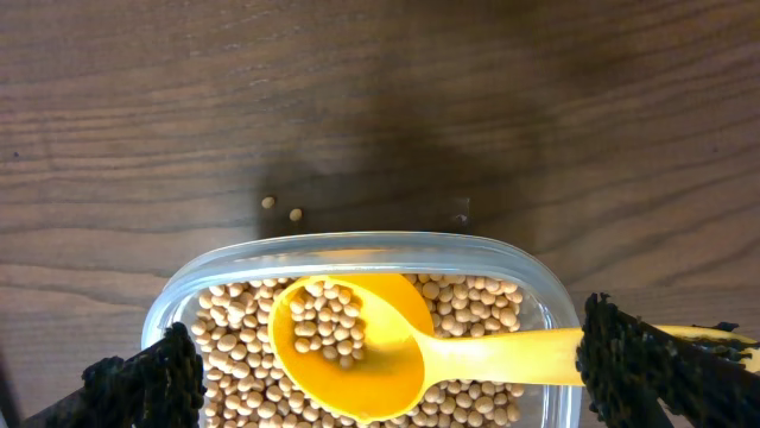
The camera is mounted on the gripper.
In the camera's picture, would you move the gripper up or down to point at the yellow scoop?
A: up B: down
B
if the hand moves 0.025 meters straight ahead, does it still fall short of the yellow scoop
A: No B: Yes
B
